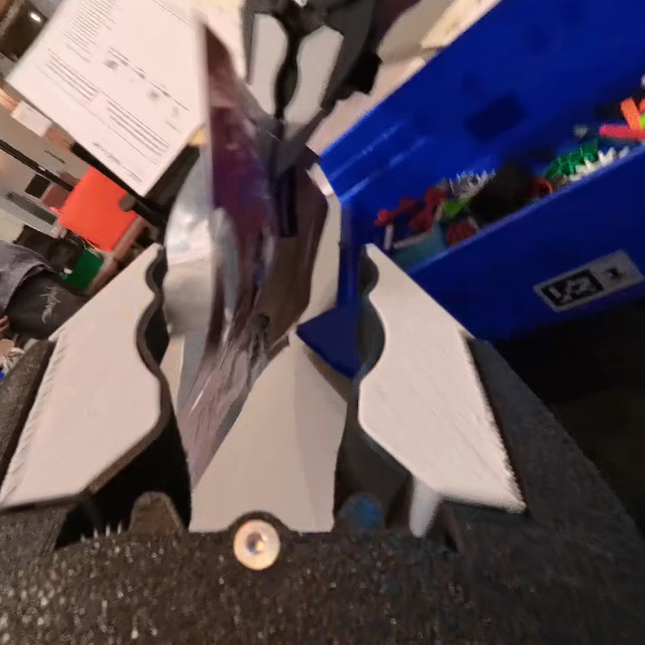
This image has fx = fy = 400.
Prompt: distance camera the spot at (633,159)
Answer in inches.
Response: about 6.3 inches

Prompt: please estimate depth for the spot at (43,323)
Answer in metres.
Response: about 1.313 metres

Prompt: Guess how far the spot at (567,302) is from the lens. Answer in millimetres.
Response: about 237 millimetres

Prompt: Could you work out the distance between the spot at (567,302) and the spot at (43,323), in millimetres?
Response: about 1571 millimetres

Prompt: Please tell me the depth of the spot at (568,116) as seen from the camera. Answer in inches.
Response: about 12.8 inches

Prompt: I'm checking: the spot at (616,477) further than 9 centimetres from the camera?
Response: yes

